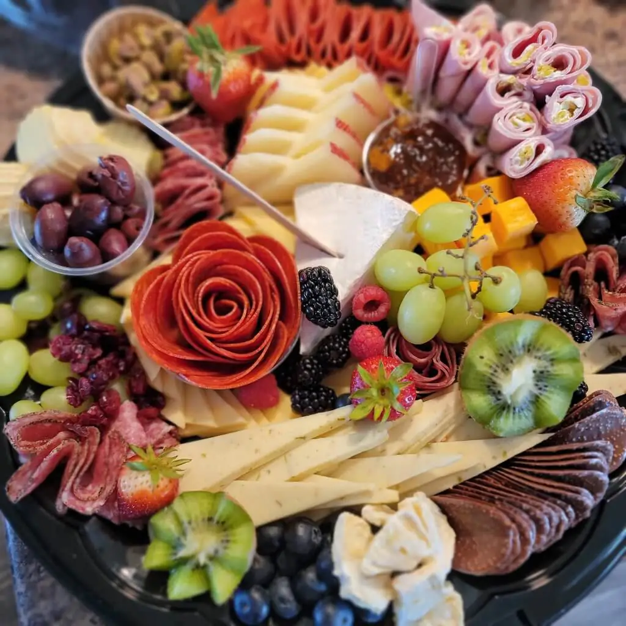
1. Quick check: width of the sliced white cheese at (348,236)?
2.0 inches
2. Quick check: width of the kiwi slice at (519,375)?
2.0 inches
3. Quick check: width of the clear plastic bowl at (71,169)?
2.7 inches
